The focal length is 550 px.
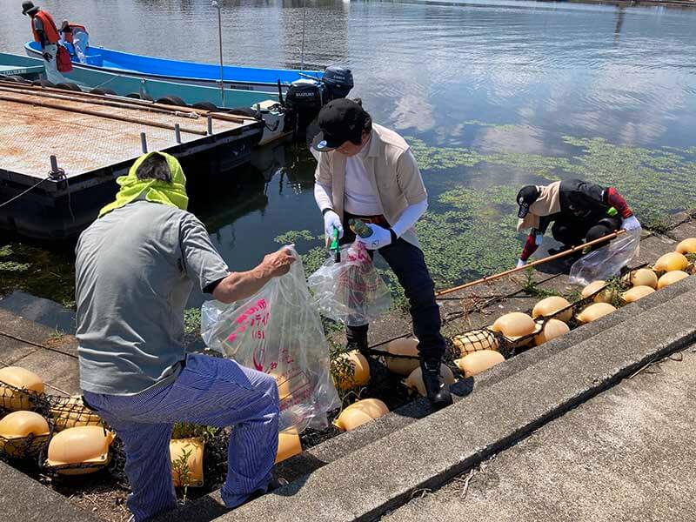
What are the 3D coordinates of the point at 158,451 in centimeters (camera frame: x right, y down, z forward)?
(-79, 80, 229)

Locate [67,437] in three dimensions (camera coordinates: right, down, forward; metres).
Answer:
(-1.42, 0.89, 2.77)

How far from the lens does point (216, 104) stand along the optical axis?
39.6ft

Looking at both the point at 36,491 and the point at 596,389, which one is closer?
the point at 36,491

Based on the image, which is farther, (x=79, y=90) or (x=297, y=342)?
(x=79, y=90)

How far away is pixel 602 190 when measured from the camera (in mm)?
5551

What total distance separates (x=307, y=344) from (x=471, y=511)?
1075 millimetres

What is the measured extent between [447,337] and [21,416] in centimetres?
284

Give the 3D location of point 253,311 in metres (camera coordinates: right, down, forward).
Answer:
(-0.45, 0.24, 2.60)

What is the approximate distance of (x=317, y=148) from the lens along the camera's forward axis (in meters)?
2.88

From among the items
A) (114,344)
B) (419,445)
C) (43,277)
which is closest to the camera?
(114,344)

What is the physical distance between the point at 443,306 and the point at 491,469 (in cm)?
268

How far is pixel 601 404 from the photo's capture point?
105 inches

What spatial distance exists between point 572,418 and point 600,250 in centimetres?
322

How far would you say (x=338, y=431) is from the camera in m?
3.14

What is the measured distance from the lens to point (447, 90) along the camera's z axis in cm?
1714

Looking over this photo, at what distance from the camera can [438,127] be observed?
1289 cm

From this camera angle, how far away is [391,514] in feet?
6.84

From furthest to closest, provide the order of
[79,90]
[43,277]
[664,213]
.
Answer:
[79,90], [664,213], [43,277]

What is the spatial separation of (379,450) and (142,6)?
4370 cm

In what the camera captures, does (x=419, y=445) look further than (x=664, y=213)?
No

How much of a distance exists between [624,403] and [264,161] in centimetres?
922

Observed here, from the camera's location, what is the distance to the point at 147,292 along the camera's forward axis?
6.26 feet
